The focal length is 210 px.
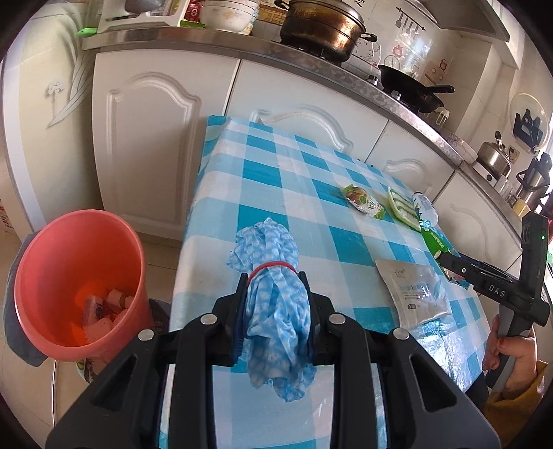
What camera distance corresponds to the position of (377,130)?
1.618ft

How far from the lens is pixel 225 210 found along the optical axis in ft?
0.705

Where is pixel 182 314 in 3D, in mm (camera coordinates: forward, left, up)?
(127, 62, -61)

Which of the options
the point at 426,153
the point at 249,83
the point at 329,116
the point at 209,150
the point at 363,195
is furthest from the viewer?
the point at 426,153

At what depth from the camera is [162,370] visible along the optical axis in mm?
56

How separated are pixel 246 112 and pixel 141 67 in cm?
30.1

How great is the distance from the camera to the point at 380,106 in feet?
1.378

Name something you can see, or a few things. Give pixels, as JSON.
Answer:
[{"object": "orange bin", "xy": [42, 276]}]

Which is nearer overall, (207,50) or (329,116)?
(207,50)

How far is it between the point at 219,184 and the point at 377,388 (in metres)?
0.262

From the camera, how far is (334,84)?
1.319ft

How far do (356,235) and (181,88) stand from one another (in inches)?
18.84

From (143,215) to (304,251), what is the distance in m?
0.648

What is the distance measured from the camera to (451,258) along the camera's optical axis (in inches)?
7.33

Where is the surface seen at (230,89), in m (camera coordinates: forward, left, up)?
(0.407, 0.099, 0.311)

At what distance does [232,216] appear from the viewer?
0.697 ft

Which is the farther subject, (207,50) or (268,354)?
(207,50)

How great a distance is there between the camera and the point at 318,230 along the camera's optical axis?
0.247 m
